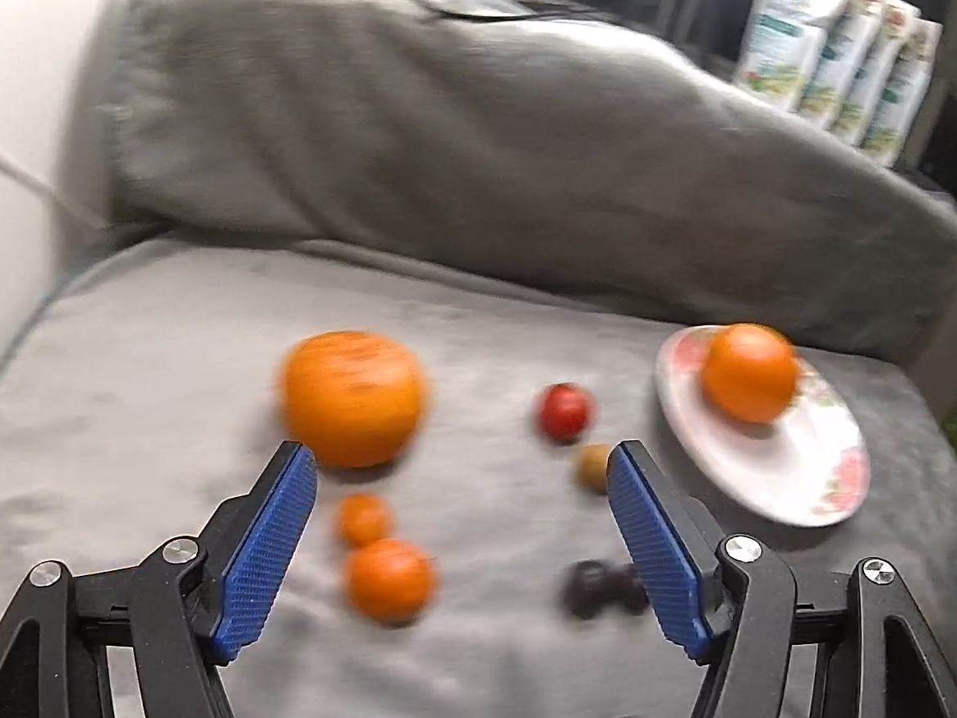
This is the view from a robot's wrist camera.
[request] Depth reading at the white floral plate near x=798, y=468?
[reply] 288 millimetres.
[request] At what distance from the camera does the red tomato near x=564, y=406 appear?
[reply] 274 millimetres.
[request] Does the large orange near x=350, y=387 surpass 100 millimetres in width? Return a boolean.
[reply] False
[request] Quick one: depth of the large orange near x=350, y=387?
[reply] 220 millimetres.
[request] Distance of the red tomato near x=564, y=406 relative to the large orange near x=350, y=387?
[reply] 122 millimetres.
